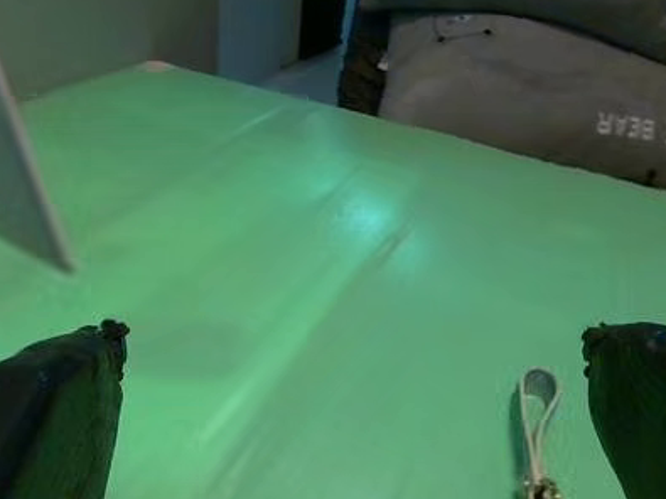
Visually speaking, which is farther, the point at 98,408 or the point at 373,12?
the point at 373,12

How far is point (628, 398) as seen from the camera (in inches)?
3.66

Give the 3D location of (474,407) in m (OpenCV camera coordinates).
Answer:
(0.056, 0.063, 0.272)

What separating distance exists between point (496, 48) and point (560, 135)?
0.124 m

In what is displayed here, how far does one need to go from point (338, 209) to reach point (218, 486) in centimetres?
21.3

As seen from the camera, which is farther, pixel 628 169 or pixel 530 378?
pixel 628 169

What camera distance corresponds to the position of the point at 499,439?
25.9 centimetres

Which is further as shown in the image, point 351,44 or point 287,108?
point 351,44

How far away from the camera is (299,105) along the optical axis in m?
0.551

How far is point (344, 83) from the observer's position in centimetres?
88.1

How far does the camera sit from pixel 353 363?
0.289 metres

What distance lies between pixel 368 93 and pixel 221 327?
0.619 m

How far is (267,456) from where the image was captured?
0.787 ft

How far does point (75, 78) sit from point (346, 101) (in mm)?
416

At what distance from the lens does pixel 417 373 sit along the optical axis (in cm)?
28.7

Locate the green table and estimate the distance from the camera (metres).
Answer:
(324, 218), 0.397 metres

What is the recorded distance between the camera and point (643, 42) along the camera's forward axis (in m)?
0.777

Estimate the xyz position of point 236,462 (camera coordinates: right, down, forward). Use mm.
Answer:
(-34, 74, 236)
